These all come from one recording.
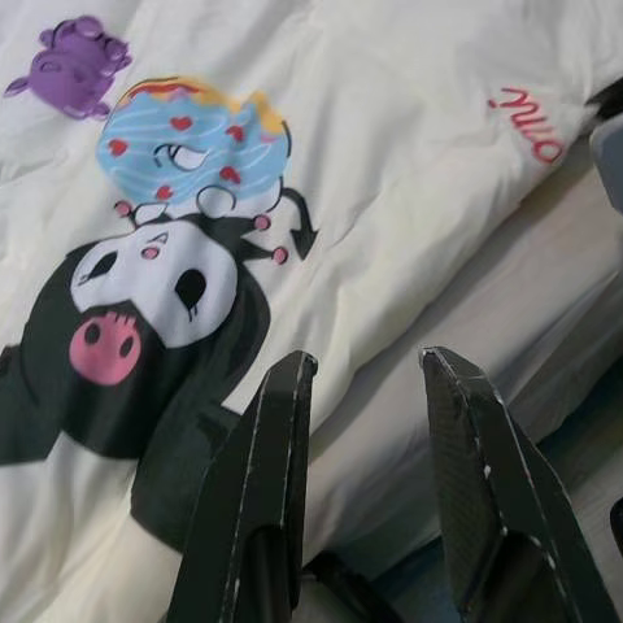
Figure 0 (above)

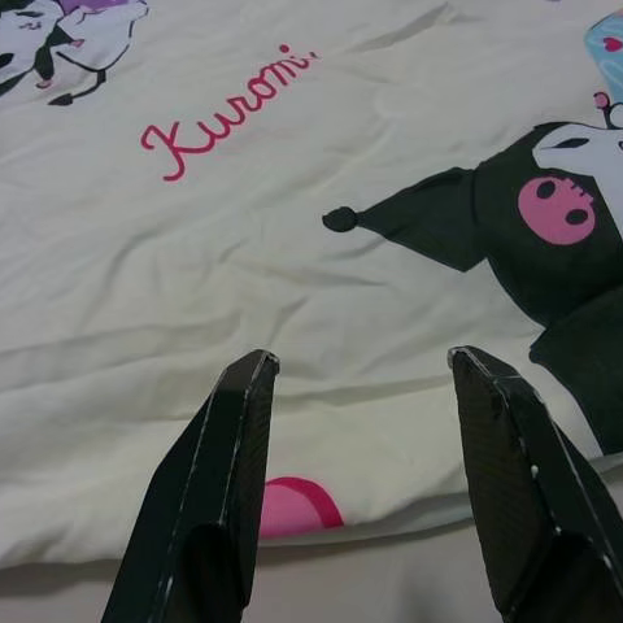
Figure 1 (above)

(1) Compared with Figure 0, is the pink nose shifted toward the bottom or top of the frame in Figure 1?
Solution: top
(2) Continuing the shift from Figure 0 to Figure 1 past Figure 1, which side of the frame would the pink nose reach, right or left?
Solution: right
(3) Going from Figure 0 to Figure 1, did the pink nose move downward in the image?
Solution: no
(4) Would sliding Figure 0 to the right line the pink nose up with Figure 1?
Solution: yes
